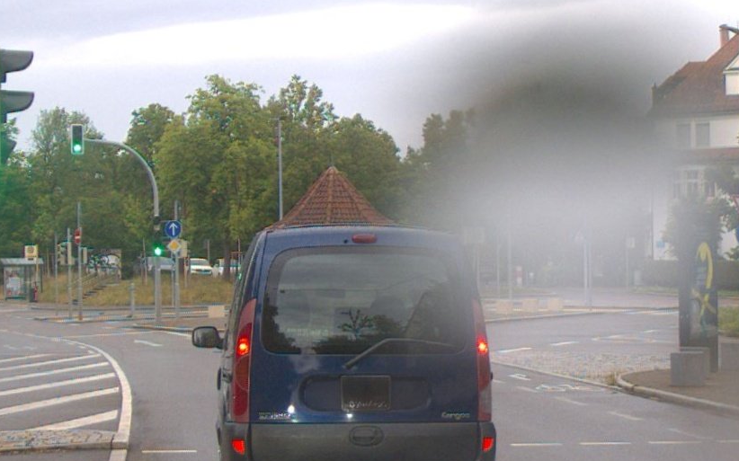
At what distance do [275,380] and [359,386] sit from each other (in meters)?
0.46

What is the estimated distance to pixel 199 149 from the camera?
262 feet

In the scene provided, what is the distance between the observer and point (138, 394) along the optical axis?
19959 mm

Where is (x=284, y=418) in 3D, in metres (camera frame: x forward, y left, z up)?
(7.94, 0.46, -0.98)

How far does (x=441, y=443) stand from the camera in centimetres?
794

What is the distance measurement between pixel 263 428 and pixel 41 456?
5.40 metres

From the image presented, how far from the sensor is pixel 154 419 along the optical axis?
53.8ft

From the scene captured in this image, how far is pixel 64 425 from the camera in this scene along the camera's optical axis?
16.0 metres

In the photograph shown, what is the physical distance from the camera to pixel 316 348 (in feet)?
26.4

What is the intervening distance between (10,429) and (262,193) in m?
62.2

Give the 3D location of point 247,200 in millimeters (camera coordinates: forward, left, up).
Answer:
(78399, 6520, 1495)

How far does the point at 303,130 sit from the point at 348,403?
69574 mm

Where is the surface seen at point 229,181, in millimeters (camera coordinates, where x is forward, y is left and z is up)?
(79877, 7636, 2535)

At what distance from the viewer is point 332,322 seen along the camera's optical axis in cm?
845

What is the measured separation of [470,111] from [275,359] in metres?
68.6

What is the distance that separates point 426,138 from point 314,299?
68.0 metres

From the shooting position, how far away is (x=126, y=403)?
1862 cm

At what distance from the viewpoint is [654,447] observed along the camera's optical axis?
13.1 m
